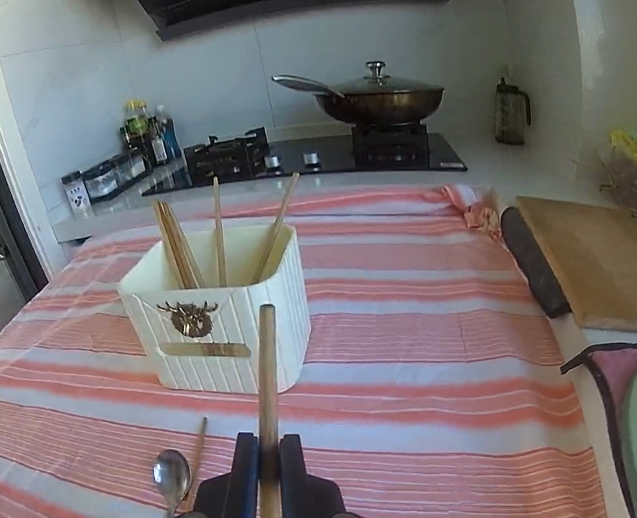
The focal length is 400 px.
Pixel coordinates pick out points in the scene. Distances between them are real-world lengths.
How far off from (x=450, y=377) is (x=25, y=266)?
1055 millimetres

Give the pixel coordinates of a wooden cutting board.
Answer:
(608, 273)

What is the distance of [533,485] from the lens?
241 millimetres

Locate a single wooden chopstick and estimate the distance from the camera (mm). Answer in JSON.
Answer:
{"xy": [267, 369], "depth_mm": 135}

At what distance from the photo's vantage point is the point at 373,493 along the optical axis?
0.861 feet

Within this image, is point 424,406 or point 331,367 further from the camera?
point 331,367

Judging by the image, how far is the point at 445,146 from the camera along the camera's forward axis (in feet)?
3.17

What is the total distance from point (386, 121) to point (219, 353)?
0.70 metres

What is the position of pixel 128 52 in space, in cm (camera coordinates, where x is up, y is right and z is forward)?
(78.2, -63.6, 118.4)

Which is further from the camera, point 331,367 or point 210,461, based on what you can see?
point 331,367

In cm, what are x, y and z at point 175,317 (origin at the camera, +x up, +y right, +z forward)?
(-4.9, -12.6, 33.1)

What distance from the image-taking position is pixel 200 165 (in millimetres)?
1008

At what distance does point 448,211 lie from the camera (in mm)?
687

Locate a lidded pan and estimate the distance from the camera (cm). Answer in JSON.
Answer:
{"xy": [375, 97], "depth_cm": 81.4}

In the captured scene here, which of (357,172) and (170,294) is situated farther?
(357,172)

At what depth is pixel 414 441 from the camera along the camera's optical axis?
30.0 centimetres

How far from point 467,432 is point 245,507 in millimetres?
279

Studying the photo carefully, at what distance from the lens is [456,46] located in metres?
1.06

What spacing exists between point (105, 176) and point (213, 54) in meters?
0.56

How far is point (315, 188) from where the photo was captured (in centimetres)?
75.6

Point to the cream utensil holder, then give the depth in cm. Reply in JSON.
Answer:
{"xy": [230, 315], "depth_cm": 32.5}
